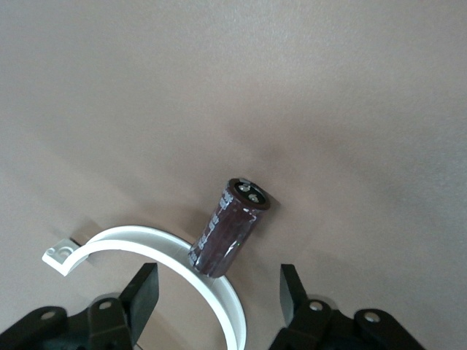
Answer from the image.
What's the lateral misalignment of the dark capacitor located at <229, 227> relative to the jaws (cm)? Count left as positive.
-0.7
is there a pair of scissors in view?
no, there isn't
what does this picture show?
a dark brown capacitor and a white curved plastic piece lie on a plain pale surface, with two black gripper fingers at the bottom edge.
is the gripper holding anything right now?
no, nothing
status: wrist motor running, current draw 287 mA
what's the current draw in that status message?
the current draw is 287 mA.
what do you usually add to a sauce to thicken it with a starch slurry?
cornstarch mixed with cold water
